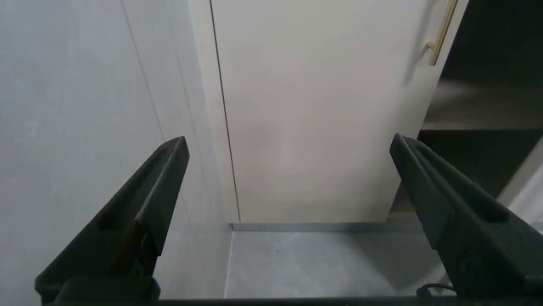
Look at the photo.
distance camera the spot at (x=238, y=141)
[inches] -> The camera is 22.1 inches from the spot at (x=238, y=141).
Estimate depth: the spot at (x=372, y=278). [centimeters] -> That's 74.7 centimeters.
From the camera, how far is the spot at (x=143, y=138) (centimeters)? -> The spot at (x=143, y=138) sits about 27.2 centimeters away.
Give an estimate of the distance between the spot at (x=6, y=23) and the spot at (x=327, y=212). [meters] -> They're about 0.686 meters apart.
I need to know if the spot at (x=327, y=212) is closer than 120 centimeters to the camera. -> yes
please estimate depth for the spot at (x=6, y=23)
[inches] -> Estimated at 5.4 inches.
